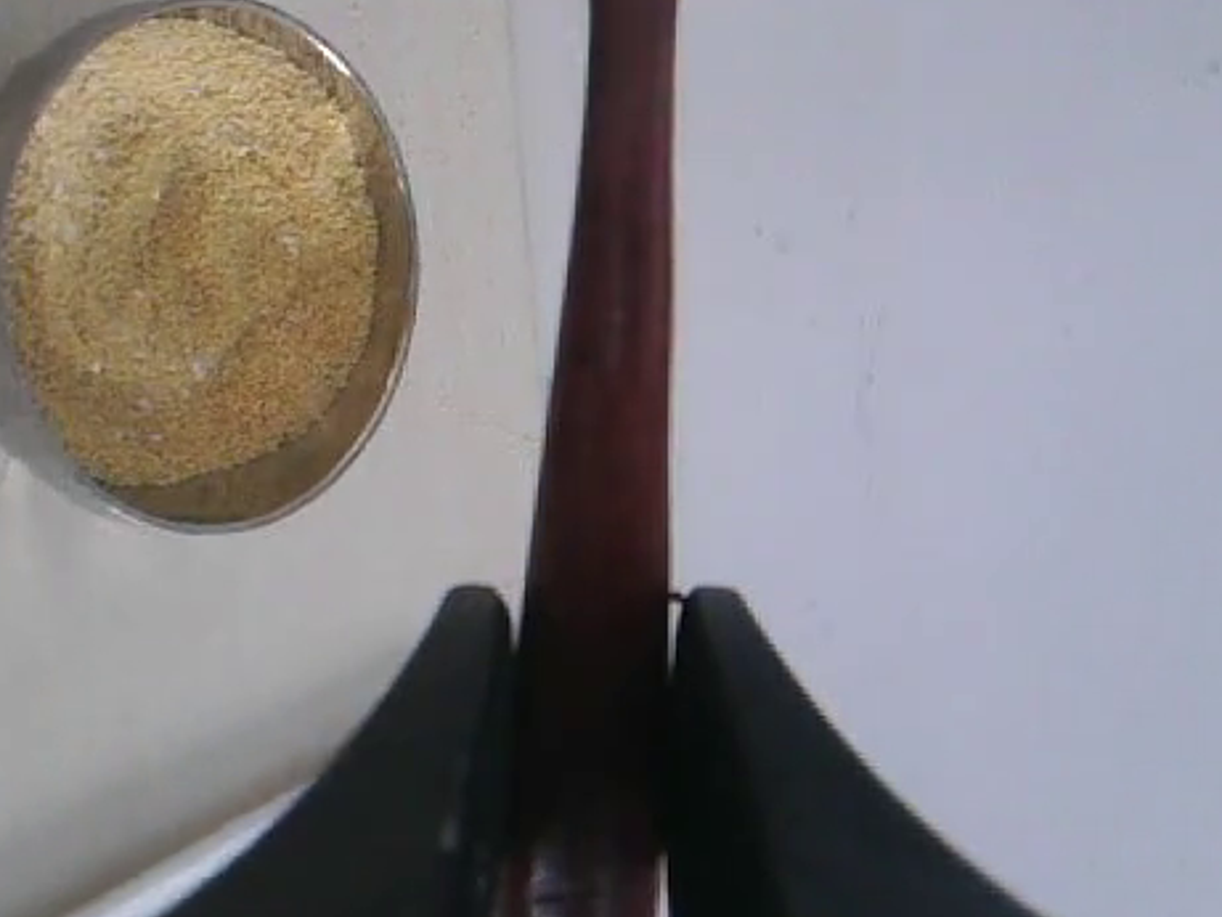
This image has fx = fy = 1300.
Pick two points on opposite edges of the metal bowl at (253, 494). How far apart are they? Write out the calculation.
Physical size ≈ 13.1 cm
Edge pixels: (173, 1), (173, 528)
Size in pixels = 528 − 1 = 527 px
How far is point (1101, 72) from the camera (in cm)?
41.9
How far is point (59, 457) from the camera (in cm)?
29.4
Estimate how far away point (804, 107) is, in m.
0.478
